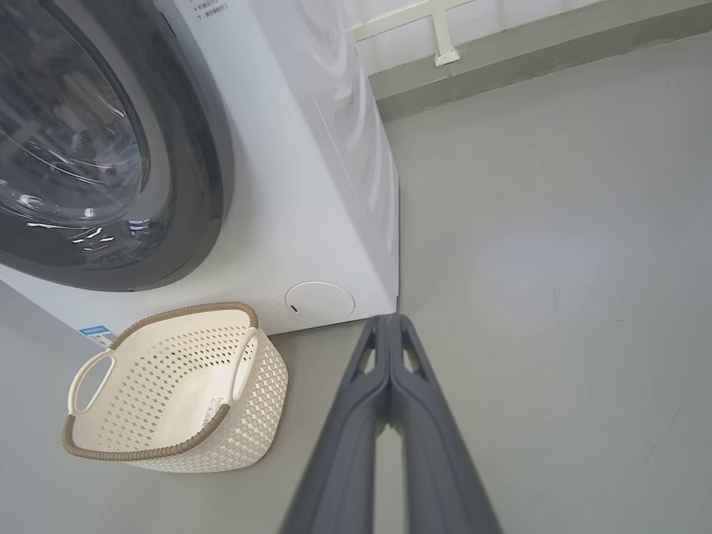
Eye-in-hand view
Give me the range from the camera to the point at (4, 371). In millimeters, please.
About 946 mm from the camera.
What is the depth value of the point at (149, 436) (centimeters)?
Maybe 58.8 cm.
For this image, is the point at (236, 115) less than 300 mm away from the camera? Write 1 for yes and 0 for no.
0
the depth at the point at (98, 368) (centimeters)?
Roughly 57.0 cm.
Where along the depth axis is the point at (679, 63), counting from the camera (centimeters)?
I'd estimate 72.9 cm.
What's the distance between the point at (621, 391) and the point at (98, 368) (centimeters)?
Roughly 71.5 cm.
